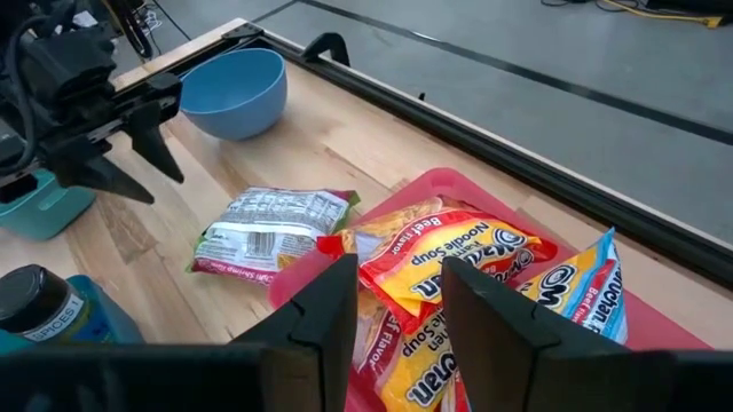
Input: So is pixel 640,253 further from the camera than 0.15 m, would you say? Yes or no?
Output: Yes
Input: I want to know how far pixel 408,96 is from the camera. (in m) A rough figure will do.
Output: The depth is 0.49 m.
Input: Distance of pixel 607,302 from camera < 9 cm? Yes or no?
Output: No
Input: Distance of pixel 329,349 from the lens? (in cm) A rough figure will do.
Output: It's 6 cm away.
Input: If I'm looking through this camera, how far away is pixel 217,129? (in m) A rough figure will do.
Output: 0.46 m or so.
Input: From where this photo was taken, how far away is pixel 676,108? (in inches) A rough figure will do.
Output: Roughly 64 in.
